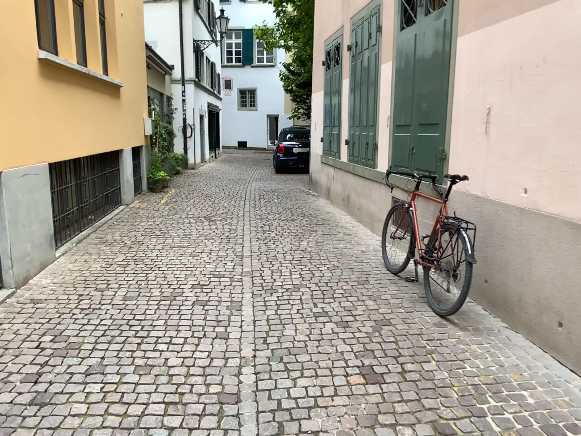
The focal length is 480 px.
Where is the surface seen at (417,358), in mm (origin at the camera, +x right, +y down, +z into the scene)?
(836, 890, 3055)

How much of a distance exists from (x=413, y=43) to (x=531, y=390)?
11.8 feet

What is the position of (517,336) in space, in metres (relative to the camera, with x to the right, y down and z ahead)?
(1.61, 0.82, 3.34)

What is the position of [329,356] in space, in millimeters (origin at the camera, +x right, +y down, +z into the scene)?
(281, 894, 3119)

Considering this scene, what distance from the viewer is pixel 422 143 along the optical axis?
4.90 m

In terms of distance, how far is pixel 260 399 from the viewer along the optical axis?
2.64m

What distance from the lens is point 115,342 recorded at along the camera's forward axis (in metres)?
3.24

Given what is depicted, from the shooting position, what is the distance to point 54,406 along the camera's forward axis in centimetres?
249

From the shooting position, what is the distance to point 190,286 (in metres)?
4.42

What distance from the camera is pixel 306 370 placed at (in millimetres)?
2949

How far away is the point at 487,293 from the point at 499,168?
972 millimetres

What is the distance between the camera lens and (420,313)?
3793 mm

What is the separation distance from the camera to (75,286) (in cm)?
433

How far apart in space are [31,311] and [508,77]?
3949 millimetres

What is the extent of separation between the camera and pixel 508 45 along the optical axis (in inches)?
135

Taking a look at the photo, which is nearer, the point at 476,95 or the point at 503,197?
the point at 503,197

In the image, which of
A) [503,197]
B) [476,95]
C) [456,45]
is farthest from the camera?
[456,45]

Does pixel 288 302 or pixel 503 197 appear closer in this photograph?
pixel 503 197

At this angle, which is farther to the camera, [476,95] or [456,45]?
[456,45]

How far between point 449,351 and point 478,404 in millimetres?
595

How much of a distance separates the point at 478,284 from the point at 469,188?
2.58 feet

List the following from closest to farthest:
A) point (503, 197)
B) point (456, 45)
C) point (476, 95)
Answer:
point (503, 197)
point (476, 95)
point (456, 45)

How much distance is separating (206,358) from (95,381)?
0.67m
